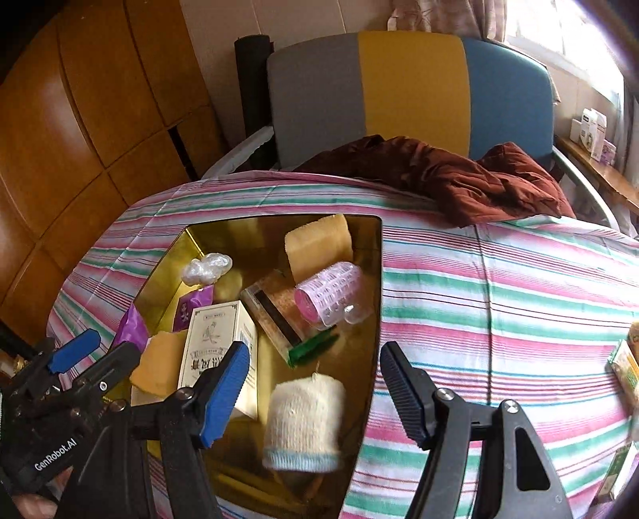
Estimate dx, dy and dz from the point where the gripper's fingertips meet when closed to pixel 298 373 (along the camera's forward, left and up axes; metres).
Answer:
(0.084, 0.015, -0.050)

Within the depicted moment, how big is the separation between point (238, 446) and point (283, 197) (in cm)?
37.5

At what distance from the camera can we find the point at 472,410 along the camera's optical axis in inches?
2.50

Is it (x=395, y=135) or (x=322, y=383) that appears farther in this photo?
(x=395, y=135)

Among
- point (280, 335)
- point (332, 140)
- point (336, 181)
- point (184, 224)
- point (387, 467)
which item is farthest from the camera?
point (332, 140)

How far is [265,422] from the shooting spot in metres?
0.186

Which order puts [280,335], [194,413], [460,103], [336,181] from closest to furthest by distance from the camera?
1. [194,413]
2. [280,335]
3. [336,181]
4. [460,103]

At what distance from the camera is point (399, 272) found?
0.264 m

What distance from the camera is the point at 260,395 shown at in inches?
8.05

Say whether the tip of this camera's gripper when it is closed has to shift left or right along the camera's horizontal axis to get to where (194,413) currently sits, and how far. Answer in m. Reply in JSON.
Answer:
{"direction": "left", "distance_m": 0.041}

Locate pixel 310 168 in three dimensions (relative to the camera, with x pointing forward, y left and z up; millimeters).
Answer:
(639, 9, 309)

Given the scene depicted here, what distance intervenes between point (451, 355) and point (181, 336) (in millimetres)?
264

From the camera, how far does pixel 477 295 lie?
0.733 feet

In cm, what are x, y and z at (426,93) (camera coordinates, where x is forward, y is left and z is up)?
(57.8, -37.6, 61.9)

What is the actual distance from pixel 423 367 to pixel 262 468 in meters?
0.166

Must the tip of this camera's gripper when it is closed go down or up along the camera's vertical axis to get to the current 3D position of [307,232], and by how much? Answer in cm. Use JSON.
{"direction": "up", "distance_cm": 8.3}

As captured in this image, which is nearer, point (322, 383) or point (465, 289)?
point (322, 383)

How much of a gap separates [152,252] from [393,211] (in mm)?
439

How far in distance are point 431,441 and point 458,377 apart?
158mm

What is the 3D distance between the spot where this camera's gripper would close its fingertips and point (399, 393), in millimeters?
57

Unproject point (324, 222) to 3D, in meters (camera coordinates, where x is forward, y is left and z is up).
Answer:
(0.247, -0.011, 0.058)

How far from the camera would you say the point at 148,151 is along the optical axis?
31.32 inches

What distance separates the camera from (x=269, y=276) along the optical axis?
272mm

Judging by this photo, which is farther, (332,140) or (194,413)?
(332,140)

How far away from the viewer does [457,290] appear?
0.233m

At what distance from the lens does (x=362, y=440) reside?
0.124 m

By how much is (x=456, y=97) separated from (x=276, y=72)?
2.228 ft
